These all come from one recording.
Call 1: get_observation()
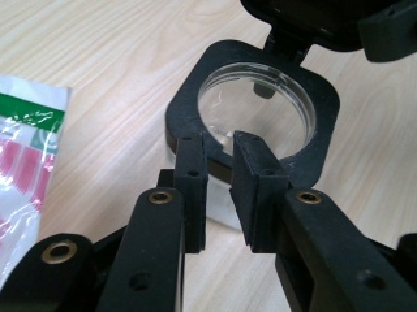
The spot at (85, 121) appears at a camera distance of 210 millimetres.
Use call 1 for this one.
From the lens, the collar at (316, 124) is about 136 millimetres away.
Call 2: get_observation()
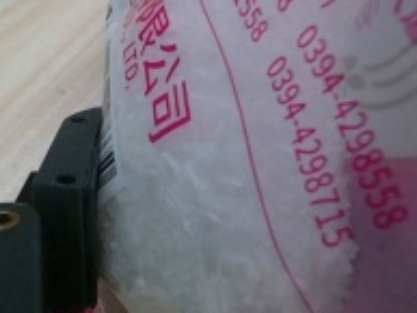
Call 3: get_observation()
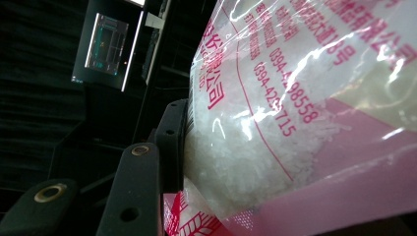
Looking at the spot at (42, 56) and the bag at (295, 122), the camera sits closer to the bag at (295, 122).
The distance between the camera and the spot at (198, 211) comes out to 86 millimetres.
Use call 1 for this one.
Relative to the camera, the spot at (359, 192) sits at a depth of 217 millimetres.
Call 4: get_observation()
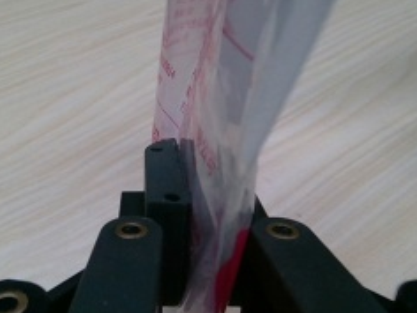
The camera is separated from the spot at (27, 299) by 57 millimetres.
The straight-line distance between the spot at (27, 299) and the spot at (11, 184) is 164 millimetres.
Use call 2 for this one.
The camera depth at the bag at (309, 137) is 58 millimetres.
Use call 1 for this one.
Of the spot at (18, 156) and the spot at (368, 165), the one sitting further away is the spot at (368, 165).
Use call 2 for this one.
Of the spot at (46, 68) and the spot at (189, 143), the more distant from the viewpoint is the spot at (46, 68).
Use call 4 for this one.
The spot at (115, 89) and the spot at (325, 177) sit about 146 millimetres from each other.
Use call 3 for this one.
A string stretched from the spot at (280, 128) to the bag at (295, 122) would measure 5 millimetres.
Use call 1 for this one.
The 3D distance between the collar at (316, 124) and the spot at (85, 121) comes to 162 millimetres.
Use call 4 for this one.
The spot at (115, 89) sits 260 millimetres from the camera.
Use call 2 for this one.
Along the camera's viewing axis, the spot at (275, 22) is 63 millimetres out.
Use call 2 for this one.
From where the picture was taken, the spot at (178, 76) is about 69 millimetres away.
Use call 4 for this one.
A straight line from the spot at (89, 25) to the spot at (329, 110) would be 202 millimetres long.
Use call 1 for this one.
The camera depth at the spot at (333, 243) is 55 millimetres.
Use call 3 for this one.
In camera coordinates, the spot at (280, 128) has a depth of 64 millimetres.
